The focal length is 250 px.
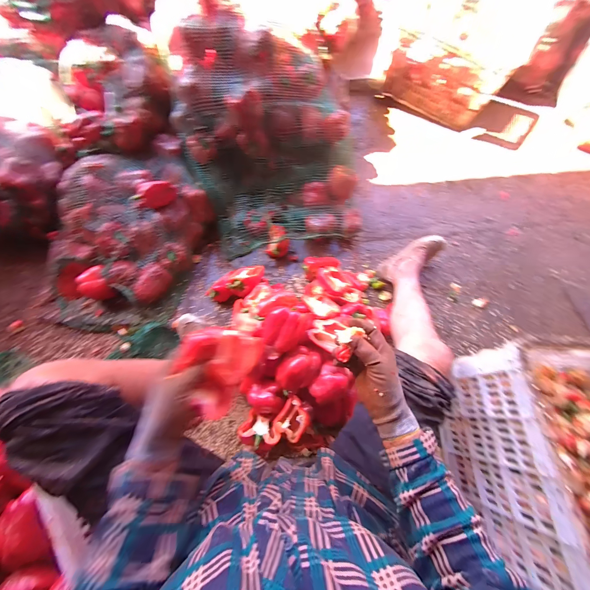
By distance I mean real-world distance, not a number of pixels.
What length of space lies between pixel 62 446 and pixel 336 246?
0.88 m

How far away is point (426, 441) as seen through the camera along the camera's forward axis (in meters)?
0.33

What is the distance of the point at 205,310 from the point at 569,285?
3.969 feet

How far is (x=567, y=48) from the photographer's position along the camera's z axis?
45.31 inches

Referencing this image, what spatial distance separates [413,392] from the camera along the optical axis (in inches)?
18.32

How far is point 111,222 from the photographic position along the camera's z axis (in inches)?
30.47

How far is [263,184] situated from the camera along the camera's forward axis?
2.994 ft

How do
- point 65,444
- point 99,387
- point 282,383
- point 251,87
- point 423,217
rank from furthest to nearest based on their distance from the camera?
1. point 423,217
2. point 251,87
3. point 282,383
4. point 99,387
5. point 65,444

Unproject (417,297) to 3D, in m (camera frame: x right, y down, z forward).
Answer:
(0.336, 0.007, 0.698)

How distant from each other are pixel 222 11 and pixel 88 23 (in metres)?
0.43

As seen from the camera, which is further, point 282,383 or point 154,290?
point 154,290

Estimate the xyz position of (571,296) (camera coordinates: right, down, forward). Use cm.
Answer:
(91.4, 0.4, 84.3)

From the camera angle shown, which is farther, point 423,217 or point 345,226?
point 423,217

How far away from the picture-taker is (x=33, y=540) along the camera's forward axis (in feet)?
1.33

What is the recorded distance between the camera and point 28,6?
2.301 ft

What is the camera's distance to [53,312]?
82.3 cm

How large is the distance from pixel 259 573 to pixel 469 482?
0.56 meters

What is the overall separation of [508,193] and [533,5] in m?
0.84

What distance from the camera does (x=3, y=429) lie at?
0.31 metres

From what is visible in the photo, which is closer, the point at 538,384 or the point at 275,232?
the point at 538,384

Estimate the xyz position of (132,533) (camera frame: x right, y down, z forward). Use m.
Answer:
(-0.180, 0.264, 0.282)

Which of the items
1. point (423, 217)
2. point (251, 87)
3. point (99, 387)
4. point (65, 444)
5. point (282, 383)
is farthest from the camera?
point (423, 217)

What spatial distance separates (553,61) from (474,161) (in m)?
0.64
